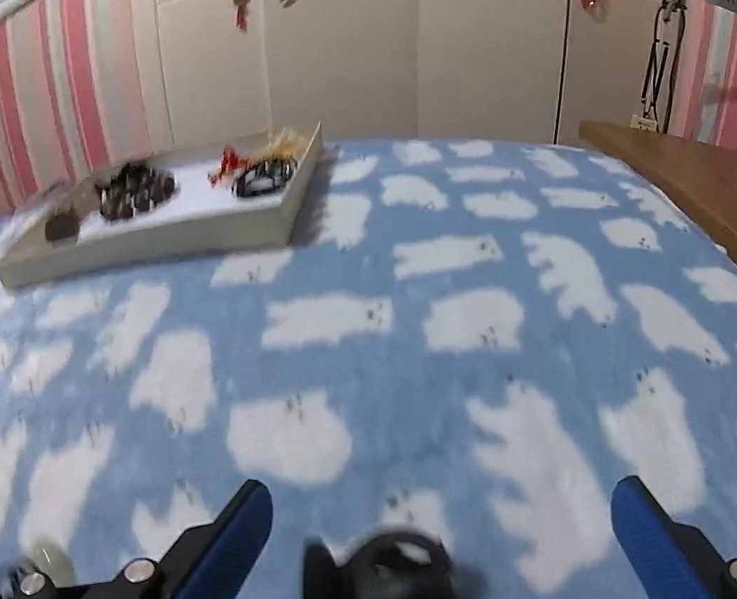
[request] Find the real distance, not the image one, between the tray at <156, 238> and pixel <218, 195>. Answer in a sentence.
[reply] Taking depth into account, the tray at <156, 238> and pixel <218, 195> are 12.4 centimeters apart.
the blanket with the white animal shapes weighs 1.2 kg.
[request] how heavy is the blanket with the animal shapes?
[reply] 1.2 kg
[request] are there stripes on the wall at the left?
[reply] yes, the wall there has pink and pale stripes.
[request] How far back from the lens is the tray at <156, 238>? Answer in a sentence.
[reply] The camera is separated from the tray at <156, 238> by 31.1 centimeters.
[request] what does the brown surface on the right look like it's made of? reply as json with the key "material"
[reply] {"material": "wood"}
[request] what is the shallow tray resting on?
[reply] the blue and white blanket
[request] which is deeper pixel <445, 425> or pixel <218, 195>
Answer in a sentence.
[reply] Ranking pixel <445, 425> and pixel <218, 195> by depth, the farther comes out as pixel <218, 195>.
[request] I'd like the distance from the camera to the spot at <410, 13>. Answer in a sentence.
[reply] In camera coordinates, the spot at <410, 13> has a depth of 96.1 centimeters.
